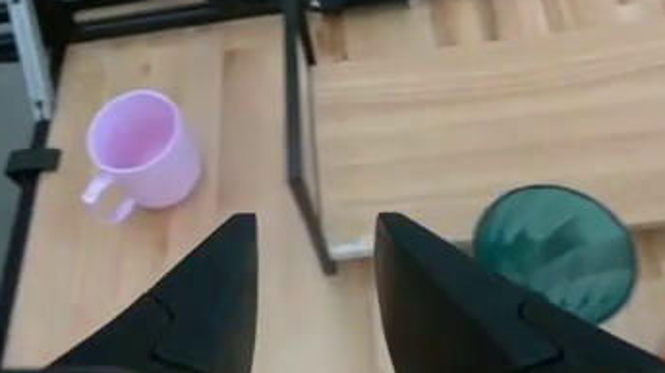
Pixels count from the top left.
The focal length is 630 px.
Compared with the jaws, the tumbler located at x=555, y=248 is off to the right.
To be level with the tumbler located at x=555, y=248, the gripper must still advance 11.0 in.
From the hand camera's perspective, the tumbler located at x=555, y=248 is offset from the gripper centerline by 6.7 in down.
